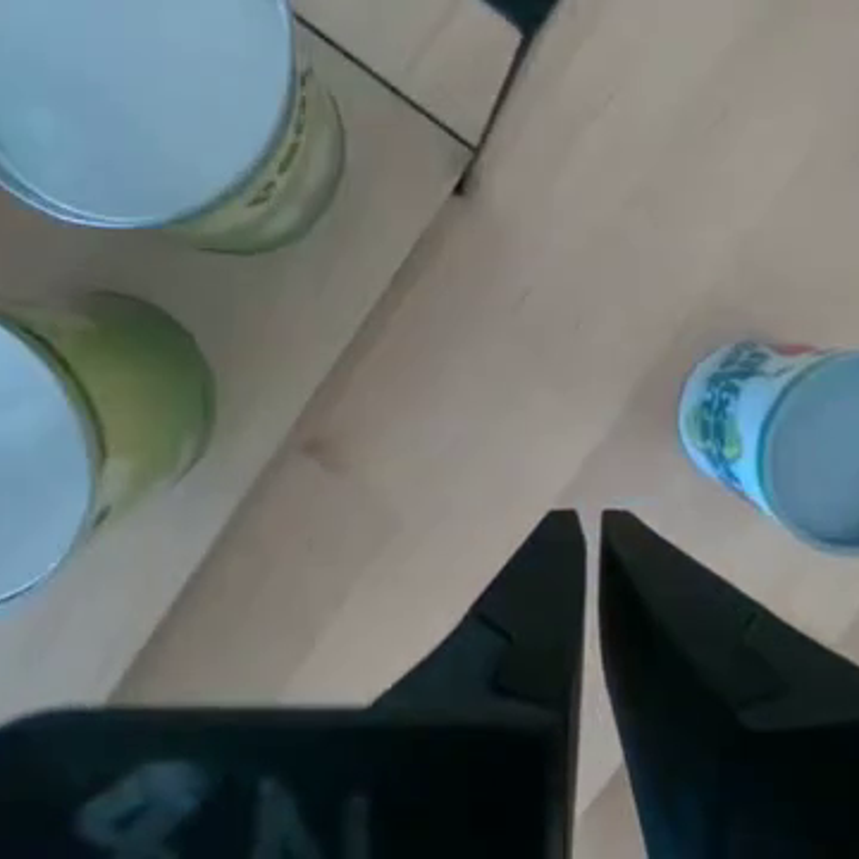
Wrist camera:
Estimate the left/right move needed to align the gripper with the can located at (822,428).
A. 9 cm right B. 9 cm left

A.

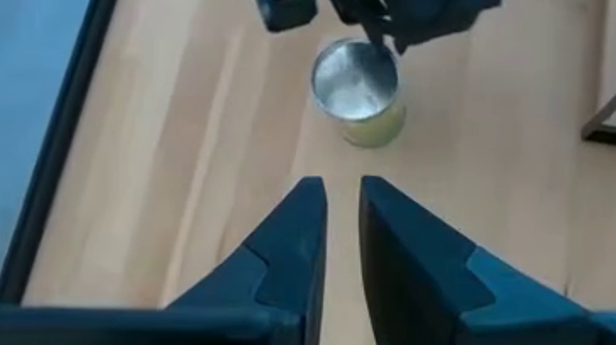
Estimate the left/right move needed to align the gripper with the can located at (356,68).
A. 4 cm left B. 4 cm right

B.

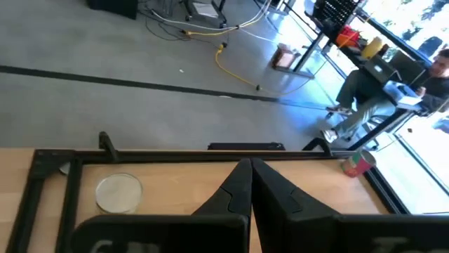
Estimate the left/right move needed to align the gripper with the black frame rail.
A. 33 cm right B. 33 cm left

B.

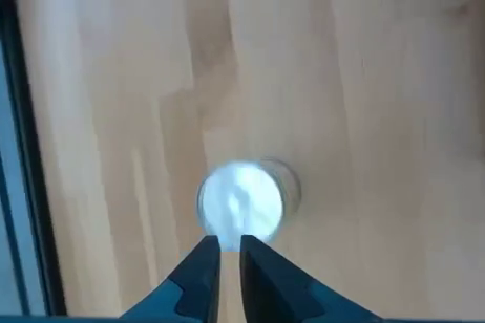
Estimate the left/right move needed to align the gripper with the can.
A. 3 cm left B. 3 cm right

B.

